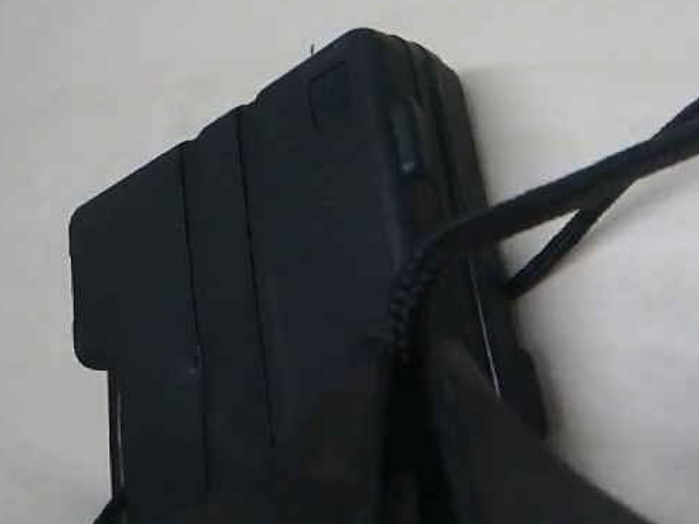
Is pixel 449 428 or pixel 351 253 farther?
pixel 351 253

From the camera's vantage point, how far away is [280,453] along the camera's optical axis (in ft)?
0.265

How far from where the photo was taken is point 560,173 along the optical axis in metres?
0.245

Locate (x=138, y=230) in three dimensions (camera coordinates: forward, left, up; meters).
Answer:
(0.307, 0.090, 0.014)

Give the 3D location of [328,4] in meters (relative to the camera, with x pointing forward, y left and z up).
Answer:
(0.340, 0.010, 0.126)

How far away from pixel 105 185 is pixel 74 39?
0.139 metres

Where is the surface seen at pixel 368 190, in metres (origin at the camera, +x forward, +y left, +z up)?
(0.227, -0.006, 0.023)

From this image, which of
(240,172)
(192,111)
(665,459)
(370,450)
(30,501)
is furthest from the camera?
(30,501)

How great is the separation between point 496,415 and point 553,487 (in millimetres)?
18

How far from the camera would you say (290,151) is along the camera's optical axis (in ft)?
0.835

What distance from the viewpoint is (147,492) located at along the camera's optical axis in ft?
0.934

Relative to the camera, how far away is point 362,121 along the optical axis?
232mm

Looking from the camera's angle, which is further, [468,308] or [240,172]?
[240,172]

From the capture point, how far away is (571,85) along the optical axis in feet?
0.805

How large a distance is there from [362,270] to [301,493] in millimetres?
156

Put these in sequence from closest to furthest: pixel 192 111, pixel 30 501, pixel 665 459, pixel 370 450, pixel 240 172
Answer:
pixel 370 450
pixel 665 459
pixel 240 172
pixel 192 111
pixel 30 501

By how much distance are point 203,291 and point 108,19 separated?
1.009 ft

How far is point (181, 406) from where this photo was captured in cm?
28.0

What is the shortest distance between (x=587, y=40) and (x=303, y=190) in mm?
115

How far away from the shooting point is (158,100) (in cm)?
43.6

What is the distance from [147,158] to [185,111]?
4.3 centimetres

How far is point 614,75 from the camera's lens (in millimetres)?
235
